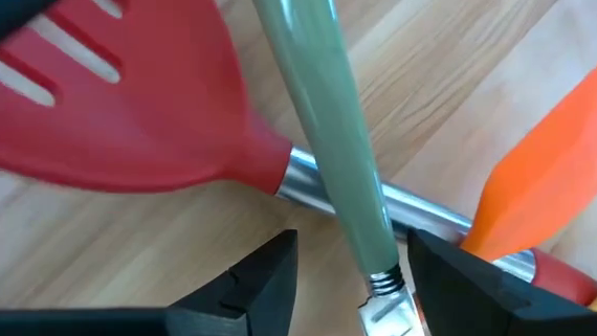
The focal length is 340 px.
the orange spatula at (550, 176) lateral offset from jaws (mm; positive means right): +61
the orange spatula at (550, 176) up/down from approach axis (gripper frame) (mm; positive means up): +22
